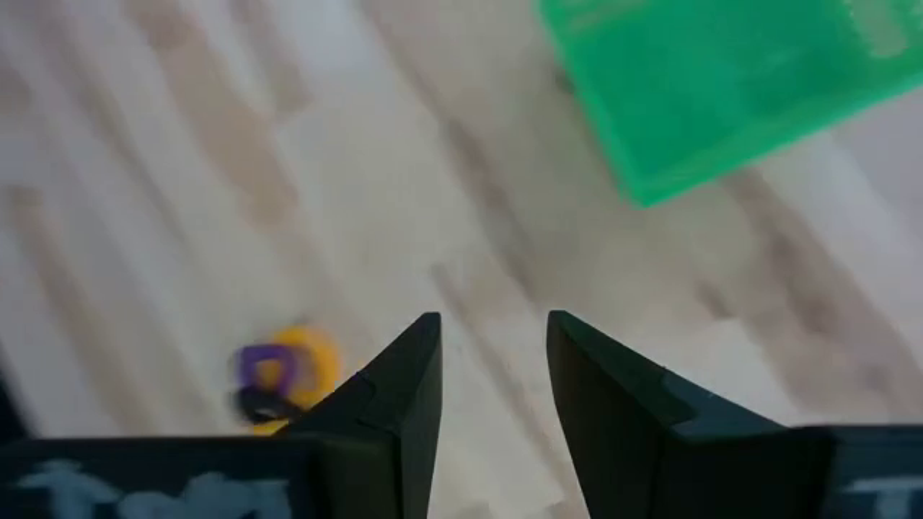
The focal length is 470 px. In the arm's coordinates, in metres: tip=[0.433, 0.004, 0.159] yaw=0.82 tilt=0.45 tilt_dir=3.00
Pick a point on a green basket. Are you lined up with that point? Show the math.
Green basket: pixel (710, 78)
Where the gripper would land: (555, 291)
Gap right in the image ≈ 0.080 m
Gap up in the image ≈ 0.114 m
Image right, in the arm's axes = (cos(yaw), sin(yaw)) = (cos(0.82), sin(0.82)) = (0.682, 0.731)
Image up, in the arm's axes = (-sin(yaw), cos(yaw)) = (-0.731, 0.682)
Move = gap right · image right + gap up · image up = 0.080 · (0.682, 0.731) + 0.114 · (-0.731, 0.682) = (-0.029, 0.136) m
New position = tip + move = (0.433, 0.004) + (-0.029, 0.136) = (0.404, 0.140) m
Length of the move = √((-0.029)² + 0.136²) = 0.139 m
Lined up (within 0.02 m)? 0.139 ≥ 0.02, so no
